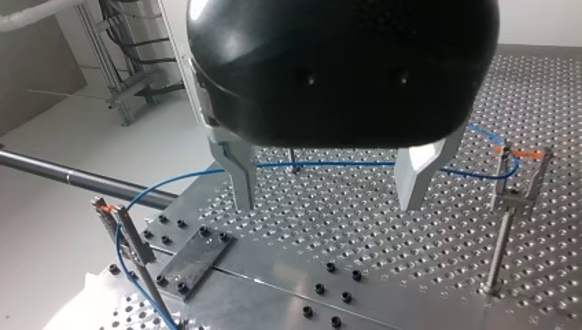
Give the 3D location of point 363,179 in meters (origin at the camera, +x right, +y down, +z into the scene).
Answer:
(0.095, 0.007, 0.578)

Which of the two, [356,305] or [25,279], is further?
[25,279]

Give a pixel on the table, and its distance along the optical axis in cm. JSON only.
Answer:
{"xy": [385, 238], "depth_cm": 48.5}

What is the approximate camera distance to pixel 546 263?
43.5cm

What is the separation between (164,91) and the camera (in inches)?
93.88

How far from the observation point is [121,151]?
2.100 metres

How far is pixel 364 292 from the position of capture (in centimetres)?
43.0

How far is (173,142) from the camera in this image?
210.7 cm

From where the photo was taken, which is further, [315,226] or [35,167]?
[35,167]

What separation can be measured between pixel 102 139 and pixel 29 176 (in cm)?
38.0

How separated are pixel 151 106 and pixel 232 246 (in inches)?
84.97

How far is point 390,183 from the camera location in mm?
564

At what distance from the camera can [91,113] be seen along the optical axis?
8.173 ft

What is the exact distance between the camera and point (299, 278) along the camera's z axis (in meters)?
0.455

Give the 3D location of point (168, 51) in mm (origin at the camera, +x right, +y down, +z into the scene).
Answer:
(-682, -661, 2259)

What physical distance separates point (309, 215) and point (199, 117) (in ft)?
5.796

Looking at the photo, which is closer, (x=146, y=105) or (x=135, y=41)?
(x=135, y=41)

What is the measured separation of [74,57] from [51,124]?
1.730 ft
